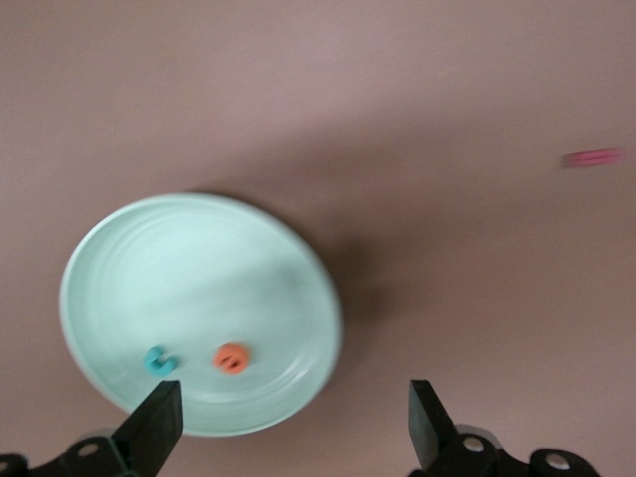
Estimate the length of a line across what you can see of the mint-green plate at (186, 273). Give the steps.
True size: about 19.8 cm
Edges: (68, 261), (334, 364)
Apparent size = sqrt((334 - 68)^2 + (364 - 261)^2) = 285 px
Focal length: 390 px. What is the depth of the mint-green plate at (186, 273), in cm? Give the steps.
Depth = focal length * true size / apparent size = 390 * 19.8 / 285 = 27.1 cm
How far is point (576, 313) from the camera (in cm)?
29.5
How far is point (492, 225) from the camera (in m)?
0.273
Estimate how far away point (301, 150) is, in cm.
25.8
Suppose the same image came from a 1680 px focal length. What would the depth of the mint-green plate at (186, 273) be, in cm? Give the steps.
Depth = focal length * true size / apparent size = 1680 * 19.8 / 285 = 116.7 cm
